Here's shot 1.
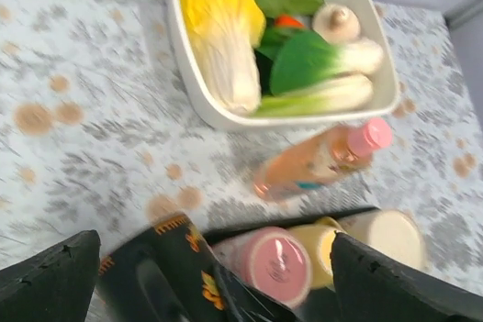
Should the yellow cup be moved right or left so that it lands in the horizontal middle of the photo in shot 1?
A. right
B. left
B.

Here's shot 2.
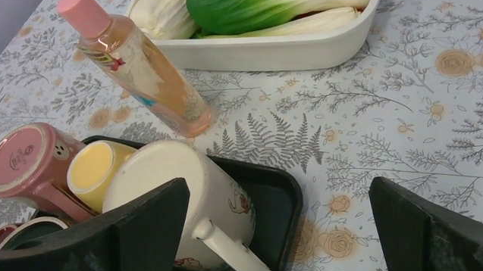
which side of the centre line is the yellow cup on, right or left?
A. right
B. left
B.

